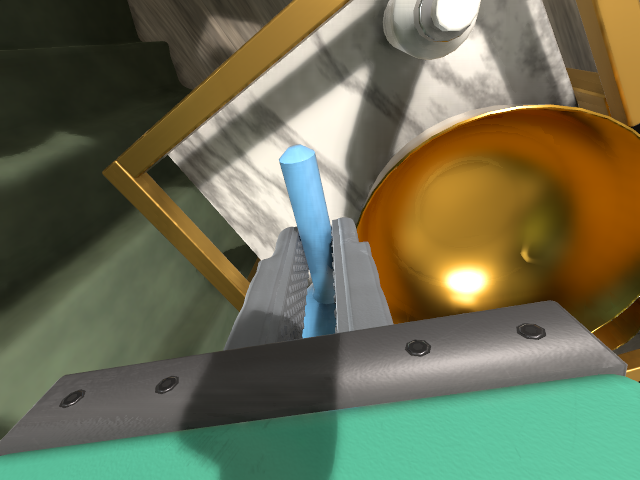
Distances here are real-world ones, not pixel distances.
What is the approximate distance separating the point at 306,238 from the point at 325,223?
12 millimetres

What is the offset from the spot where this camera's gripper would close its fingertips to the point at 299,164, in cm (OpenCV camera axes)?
(-0.8, -3.3, -4.2)

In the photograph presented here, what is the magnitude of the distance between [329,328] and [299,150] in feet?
0.30

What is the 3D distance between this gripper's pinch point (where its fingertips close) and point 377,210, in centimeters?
9.8

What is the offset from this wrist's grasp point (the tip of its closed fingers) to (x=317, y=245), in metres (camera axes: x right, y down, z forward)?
(-0.001, 0.001, -0.020)

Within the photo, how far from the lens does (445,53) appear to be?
6.04 inches

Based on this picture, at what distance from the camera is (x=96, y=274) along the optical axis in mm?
414

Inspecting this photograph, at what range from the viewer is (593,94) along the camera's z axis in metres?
0.22

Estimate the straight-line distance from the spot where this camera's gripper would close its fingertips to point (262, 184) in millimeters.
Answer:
134

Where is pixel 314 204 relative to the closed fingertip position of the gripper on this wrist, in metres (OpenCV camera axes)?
(-0.003, -0.017, -0.031)

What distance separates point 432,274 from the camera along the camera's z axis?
0.31 meters

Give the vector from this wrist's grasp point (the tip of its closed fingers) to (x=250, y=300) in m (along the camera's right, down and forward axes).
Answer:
(-0.024, 0.019, -0.068)

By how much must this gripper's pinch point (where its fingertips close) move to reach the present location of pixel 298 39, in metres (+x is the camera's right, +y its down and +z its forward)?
(-0.012, -0.114, 0.010)

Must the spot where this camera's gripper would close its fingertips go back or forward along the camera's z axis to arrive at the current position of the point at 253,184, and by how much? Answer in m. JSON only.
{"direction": "forward", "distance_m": 0.115}

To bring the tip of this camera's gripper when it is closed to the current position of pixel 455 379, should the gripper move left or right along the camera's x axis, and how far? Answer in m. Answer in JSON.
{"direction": "right", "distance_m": 0.022}

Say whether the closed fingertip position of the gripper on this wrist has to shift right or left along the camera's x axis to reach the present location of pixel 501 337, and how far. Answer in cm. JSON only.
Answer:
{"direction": "right", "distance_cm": 3.3}

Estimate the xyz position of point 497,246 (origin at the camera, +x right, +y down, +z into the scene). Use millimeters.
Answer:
(152, 6, 299)

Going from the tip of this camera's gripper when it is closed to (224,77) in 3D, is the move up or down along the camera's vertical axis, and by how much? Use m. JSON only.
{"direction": "up", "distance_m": 0.099}

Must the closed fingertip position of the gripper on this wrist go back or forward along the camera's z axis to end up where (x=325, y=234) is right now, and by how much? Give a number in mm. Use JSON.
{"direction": "back", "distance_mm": 21}
